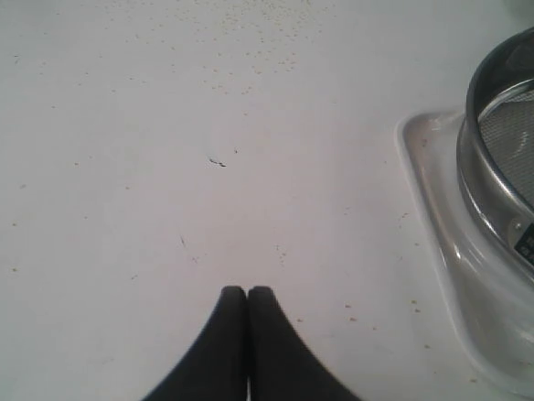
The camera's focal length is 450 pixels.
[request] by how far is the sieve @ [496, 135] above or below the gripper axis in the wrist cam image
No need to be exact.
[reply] Up by 7 millimeters.
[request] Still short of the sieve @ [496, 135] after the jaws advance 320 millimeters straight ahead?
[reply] No.
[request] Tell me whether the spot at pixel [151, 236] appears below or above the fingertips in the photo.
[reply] Above.
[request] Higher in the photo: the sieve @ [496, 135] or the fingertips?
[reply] The sieve @ [496, 135].
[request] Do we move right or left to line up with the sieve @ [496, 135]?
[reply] Right.
